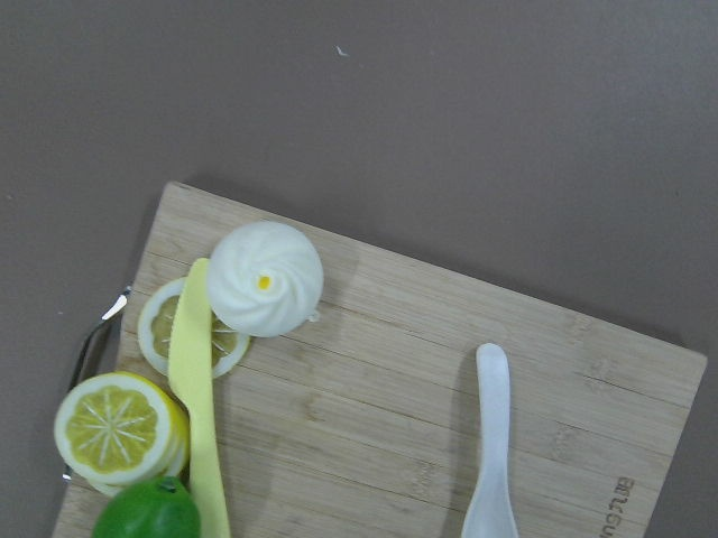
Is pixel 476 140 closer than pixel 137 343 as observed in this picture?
No

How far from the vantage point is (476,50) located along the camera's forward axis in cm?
30.3

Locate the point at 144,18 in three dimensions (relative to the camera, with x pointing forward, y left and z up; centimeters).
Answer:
(28.8, 11.9, 14.0)

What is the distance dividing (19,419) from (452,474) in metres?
0.248

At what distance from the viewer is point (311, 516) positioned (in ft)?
0.971

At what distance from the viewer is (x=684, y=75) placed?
0.313 m

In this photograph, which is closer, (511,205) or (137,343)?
(137,343)

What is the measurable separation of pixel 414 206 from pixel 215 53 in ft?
0.463

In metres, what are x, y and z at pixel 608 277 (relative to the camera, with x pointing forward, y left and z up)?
(0.317, -0.151, -0.003)

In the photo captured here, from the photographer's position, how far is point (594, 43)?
1.011ft

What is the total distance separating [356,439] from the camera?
29.6 cm

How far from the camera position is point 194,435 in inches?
10.97

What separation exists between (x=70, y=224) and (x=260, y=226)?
0.117 m

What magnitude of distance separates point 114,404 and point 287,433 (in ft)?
0.300

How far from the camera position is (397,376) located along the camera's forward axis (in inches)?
11.66

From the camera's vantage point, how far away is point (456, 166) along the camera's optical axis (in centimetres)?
30.6

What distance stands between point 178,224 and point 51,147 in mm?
85

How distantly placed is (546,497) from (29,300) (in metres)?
0.318

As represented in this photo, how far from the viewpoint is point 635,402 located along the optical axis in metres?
0.311

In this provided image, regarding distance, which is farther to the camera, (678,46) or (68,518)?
(678,46)

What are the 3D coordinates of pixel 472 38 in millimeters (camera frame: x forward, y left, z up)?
(302, -66, 135)
